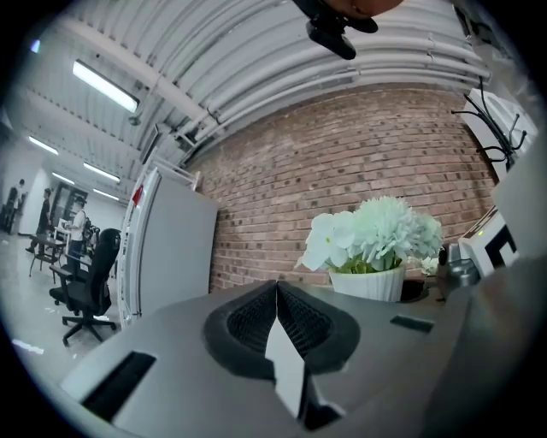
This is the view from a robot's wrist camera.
The range offset of the spot at pixel x=191, y=226 beyond the spot at pixel x=370, y=180 is 20 cm.
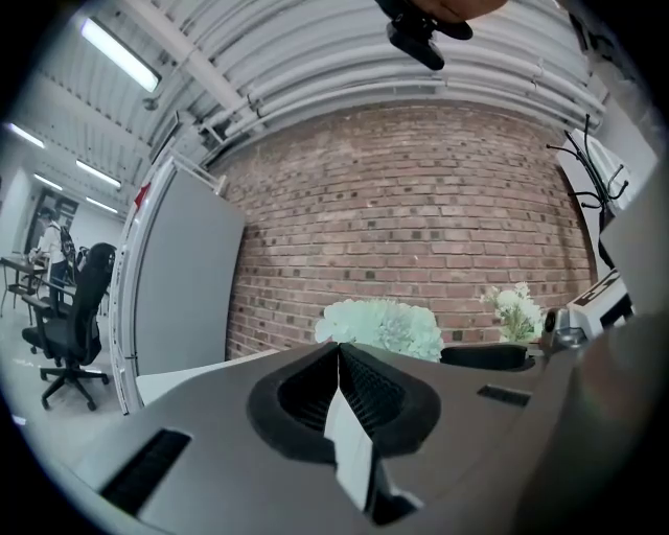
The range offset of the spot at pixel x=240, y=170 beyond the spot at pixel x=325, y=273 is 52 cm.
